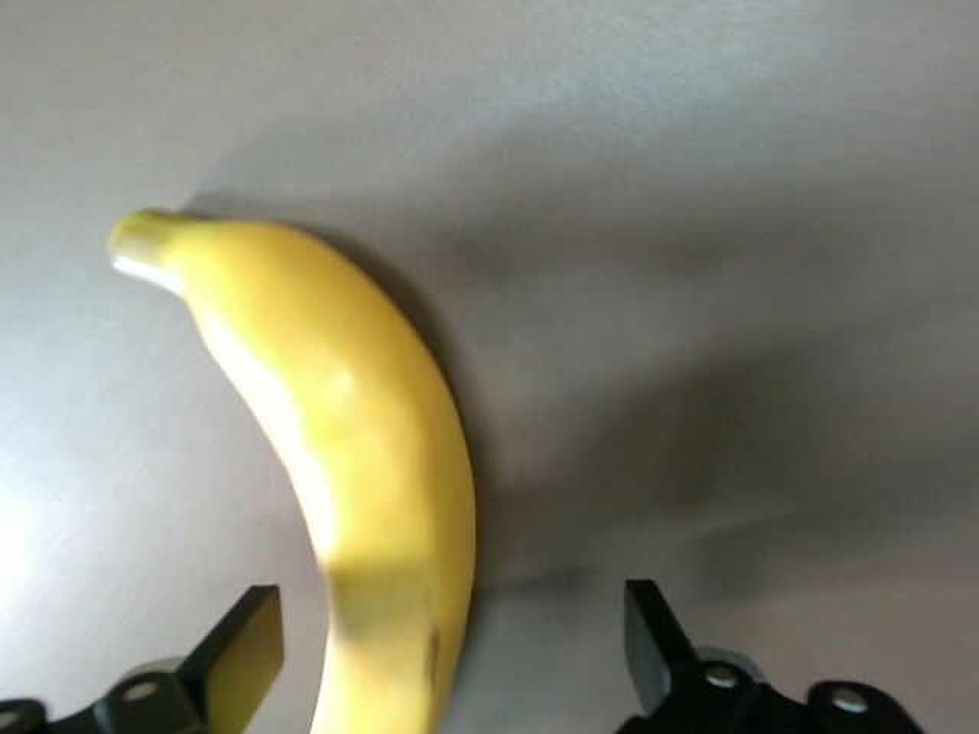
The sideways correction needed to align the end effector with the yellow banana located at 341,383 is 2.2 cm to the left.
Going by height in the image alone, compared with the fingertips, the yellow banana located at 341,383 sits higher.
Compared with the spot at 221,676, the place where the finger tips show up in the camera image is higher.
